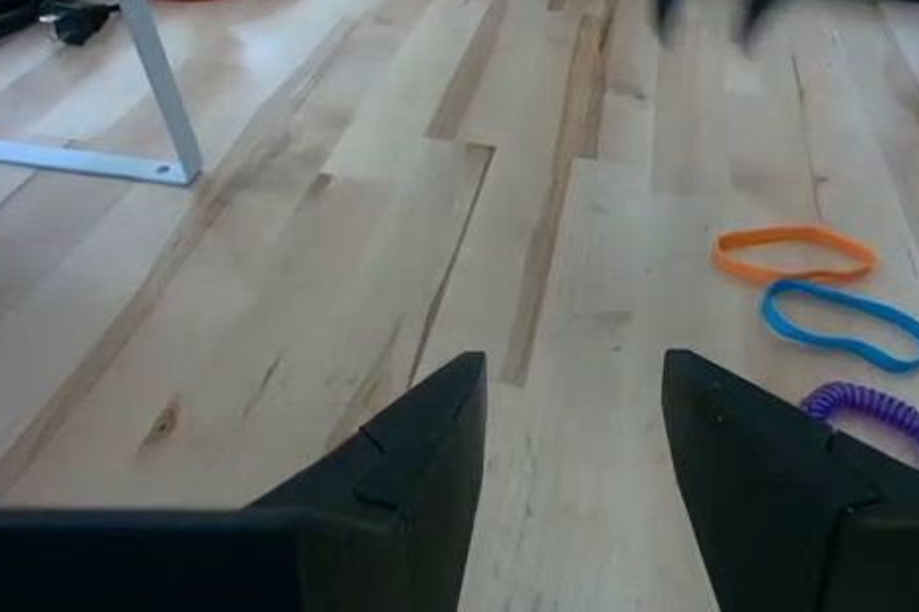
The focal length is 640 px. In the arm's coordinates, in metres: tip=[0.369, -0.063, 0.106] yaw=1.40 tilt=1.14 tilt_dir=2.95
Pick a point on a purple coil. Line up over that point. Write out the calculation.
Purple coil: pixel (842, 395)
Where the gripper would land: (534, 607)
Error right in the image ~ 0.121 m
Error up in the image ~ 0.077 m
Image right, in the arm's axes = (cos(yaw), sin(yaw)) = (cos(1.40), sin(1.40)) = (0.170, 0.985)
Image up, in the arm's axes = (-sin(yaw), cos(yaw)) = (-0.985, 0.170)
Move = error right * image right + error up * image up = 0.121 * (0.170, 0.985) + 0.077 * (-0.985, 0.170) = (-0.055, 0.132) m
Target = tip + move = (0.369, -0.063) + (-0.055, 0.132) = (0.314, 0.069) m
Distance to move = sqrt((-0.055)**2 + 0.132**2) = 0.143 m
Lined up to begin with (within 0.02 m)? 0.143 >= 0.02, so no
